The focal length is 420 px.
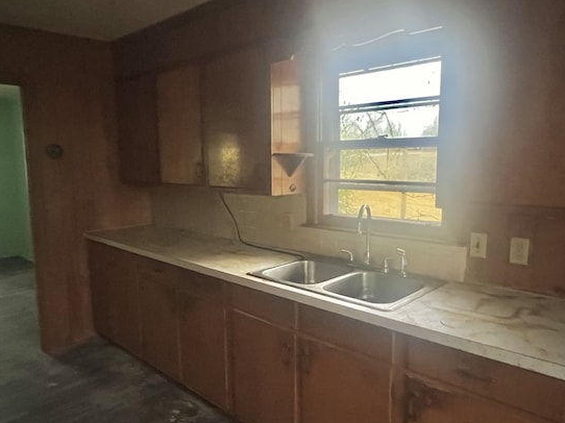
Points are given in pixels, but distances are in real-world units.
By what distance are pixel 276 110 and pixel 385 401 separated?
1.54 meters

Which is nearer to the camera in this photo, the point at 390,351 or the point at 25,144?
the point at 390,351

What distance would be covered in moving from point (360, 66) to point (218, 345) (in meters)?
1.72

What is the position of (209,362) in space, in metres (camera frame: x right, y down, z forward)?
(-0.43, 0.87, 2.40)

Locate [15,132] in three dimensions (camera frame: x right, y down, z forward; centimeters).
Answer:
(-398, -117, 610)

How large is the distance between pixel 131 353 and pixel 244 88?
83.7 inches

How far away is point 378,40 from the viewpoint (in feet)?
6.45

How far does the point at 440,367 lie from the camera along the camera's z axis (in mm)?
1466

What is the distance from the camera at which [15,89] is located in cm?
535

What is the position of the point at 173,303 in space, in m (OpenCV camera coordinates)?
(-0.69, 0.58, 2.61)

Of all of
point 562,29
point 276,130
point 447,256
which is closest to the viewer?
point 562,29

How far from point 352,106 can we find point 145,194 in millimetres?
2195

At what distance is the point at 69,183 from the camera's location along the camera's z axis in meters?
3.27

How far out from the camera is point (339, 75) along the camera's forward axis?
2392mm

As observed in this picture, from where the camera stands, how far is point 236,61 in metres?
2.44

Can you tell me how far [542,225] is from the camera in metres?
1.69

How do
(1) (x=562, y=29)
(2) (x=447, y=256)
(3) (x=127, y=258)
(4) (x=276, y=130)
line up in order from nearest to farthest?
(1) (x=562, y=29), (2) (x=447, y=256), (4) (x=276, y=130), (3) (x=127, y=258)

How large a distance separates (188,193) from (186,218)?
0.21 meters

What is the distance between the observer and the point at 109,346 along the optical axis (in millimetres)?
3296

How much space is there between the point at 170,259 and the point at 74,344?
1.51 m

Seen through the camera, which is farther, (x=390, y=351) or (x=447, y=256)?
(x=447, y=256)

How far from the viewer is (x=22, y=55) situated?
2986mm
